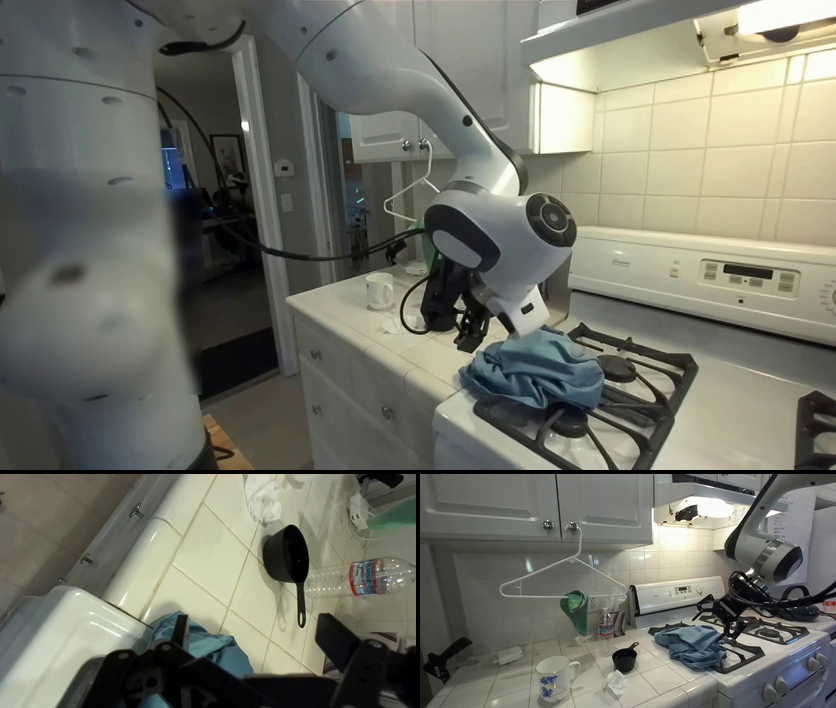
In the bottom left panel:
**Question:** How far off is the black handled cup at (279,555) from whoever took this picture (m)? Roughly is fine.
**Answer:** ~0.39 m

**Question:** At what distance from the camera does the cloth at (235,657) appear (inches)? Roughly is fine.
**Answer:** ~11 in

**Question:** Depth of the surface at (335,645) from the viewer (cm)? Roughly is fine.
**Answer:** ~14 cm

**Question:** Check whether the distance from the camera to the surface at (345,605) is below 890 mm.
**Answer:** yes

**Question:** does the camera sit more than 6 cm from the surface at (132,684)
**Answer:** yes

